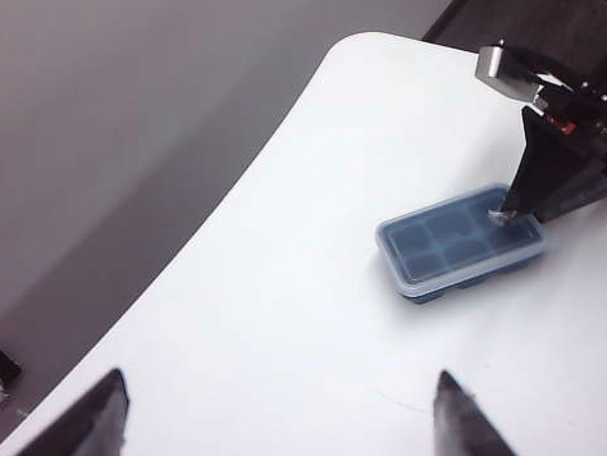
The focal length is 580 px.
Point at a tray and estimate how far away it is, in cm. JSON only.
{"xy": [461, 254], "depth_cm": 42.7}
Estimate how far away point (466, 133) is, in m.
0.55
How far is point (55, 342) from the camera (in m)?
0.86
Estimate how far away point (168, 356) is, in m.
0.43
